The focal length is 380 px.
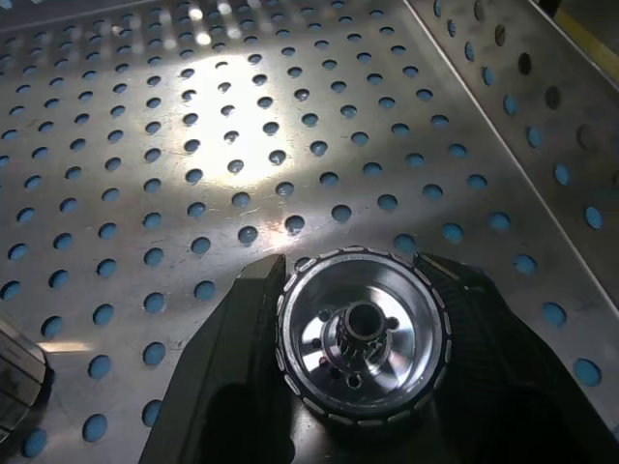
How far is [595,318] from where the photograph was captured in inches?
4.12

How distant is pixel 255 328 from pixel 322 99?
0.12 m

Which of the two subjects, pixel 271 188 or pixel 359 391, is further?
pixel 271 188

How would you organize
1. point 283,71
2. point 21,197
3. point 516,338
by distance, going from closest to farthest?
1. point 516,338
2. point 21,197
3. point 283,71

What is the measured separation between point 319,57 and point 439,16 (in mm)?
55

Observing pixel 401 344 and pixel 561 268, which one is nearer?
pixel 401 344

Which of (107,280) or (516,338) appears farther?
(107,280)

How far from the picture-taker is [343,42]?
0.573 ft

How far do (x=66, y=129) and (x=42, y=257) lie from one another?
0.215ft

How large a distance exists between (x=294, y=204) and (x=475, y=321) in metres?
0.08

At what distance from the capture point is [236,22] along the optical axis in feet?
0.63

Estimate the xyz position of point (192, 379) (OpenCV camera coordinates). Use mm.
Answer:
(-20, 25, 63)

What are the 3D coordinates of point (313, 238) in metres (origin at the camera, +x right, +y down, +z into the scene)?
(0.001, 0.002, 0.125)

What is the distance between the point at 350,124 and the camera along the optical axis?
5.83 inches

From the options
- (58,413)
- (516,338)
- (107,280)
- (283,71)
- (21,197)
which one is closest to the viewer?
(516,338)

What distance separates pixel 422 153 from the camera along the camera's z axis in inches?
5.46

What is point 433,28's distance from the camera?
16.9 cm

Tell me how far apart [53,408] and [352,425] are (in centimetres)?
8.3

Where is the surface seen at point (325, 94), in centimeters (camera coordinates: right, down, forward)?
(0.6, -5.9, 15.8)

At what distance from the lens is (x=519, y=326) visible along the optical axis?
70 mm

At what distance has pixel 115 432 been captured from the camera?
97 millimetres

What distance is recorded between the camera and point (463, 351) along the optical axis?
75 mm

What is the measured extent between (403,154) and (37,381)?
135 millimetres
